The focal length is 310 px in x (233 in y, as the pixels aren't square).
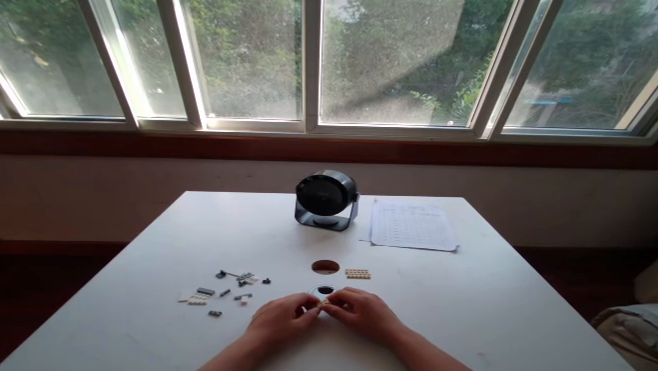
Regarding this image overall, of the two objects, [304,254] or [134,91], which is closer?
[304,254]

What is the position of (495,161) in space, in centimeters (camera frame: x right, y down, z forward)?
(82.1, -14.3, 161.9)

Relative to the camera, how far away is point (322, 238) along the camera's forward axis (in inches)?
30.03

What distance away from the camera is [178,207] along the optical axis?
933 mm

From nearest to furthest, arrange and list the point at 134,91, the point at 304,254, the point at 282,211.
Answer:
the point at 304,254 < the point at 282,211 < the point at 134,91

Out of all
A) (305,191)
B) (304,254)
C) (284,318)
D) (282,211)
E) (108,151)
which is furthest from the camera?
(108,151)

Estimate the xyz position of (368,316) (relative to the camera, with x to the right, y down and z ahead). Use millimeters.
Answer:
(59, 254, 420)

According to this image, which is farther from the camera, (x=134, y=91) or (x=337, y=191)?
(x=134, y=91)

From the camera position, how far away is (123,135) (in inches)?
57.54

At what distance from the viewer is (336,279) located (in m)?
0.591

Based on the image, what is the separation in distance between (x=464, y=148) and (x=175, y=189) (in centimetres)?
140.1

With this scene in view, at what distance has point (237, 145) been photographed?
1489 millimetres

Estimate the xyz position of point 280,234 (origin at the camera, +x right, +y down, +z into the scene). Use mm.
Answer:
(-124, 164, 786)

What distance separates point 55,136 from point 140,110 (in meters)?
0.478

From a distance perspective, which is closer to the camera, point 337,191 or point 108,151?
point 337,191

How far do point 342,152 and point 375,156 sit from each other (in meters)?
0.157

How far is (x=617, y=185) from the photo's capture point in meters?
1.731

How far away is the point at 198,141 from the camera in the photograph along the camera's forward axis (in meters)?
1.457

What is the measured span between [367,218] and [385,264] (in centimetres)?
23.3

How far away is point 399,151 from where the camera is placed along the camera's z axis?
1.508 meters

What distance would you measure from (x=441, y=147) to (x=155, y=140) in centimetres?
126.8

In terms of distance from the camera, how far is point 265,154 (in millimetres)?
1496

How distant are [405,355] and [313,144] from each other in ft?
4.021
